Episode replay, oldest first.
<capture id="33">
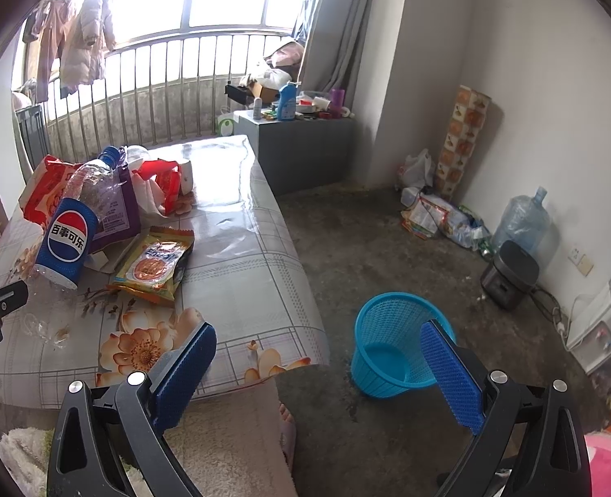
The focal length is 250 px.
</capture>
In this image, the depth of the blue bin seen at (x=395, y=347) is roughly 70.2 cm.
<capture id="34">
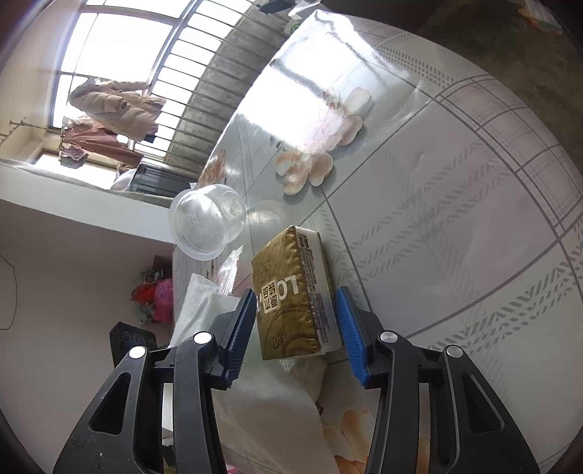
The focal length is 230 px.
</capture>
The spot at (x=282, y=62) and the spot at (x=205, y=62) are 194.8 cm apart.
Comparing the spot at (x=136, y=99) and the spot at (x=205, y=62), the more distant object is the spot at (x=205, y=62).
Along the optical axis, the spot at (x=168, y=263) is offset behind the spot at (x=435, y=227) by 122.4 cm.
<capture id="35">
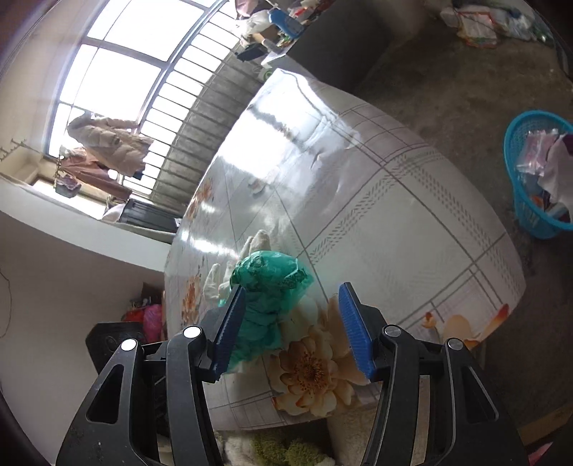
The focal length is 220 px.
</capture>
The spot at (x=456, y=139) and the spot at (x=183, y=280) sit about 90.0 cm from each other.
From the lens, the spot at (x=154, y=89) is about 151.2 cm away.
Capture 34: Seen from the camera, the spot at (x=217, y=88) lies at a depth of 178.0 cm.
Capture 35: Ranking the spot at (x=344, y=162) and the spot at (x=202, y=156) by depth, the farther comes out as the spot at (x=202, y=156).
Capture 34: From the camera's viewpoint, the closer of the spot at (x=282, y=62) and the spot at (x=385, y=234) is the spot at (x=385, y=234).
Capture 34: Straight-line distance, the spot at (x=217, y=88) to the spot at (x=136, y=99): 81.3 cm.
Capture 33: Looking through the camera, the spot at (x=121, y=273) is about 23.2 cm away.
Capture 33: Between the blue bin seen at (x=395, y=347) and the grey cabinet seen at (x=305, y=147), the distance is 100.9 cm.
